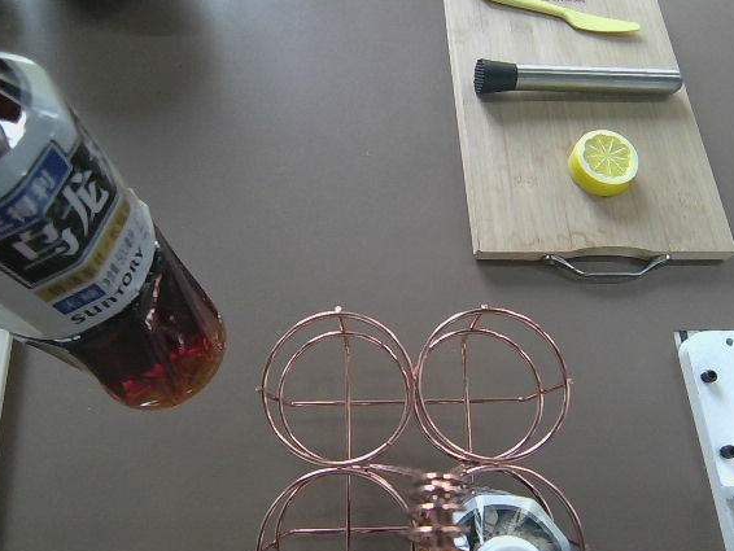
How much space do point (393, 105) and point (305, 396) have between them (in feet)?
0.97

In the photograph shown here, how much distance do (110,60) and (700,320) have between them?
0.59 m

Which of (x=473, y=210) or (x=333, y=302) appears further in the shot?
(x=473, y=210)

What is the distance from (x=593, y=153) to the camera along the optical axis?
54.7 cm

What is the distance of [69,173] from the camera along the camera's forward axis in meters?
0.20

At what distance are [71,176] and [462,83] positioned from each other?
1.537 ft

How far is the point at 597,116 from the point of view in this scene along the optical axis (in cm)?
59.6

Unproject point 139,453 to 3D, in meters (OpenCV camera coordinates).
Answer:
(-0.166, 0.130, 0.441)

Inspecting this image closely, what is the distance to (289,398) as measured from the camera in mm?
466

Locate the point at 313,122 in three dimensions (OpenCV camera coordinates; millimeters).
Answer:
(-51, -145, 575)

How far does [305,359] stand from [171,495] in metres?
0.14

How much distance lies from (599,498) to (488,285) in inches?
7.41

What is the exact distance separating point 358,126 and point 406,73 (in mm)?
84

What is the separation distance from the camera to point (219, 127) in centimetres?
56.3

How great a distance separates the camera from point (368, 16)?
0.64 metres

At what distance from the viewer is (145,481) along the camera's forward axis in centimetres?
43.4

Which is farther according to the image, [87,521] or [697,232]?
[697,232]

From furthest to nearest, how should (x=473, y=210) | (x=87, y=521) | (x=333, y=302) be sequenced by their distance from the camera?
1. (x=473, y=210)
2. (x=333, y=302)
3. (x=87, y=521)

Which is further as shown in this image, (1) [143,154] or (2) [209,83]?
(2) [209,83]

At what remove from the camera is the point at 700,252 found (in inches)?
21.14

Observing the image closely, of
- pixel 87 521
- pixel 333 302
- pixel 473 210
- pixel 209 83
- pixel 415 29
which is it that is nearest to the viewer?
pixel 87 521

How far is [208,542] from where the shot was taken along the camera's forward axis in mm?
420

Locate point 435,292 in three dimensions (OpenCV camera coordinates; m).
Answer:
(0.058, 0.014, 0.513)
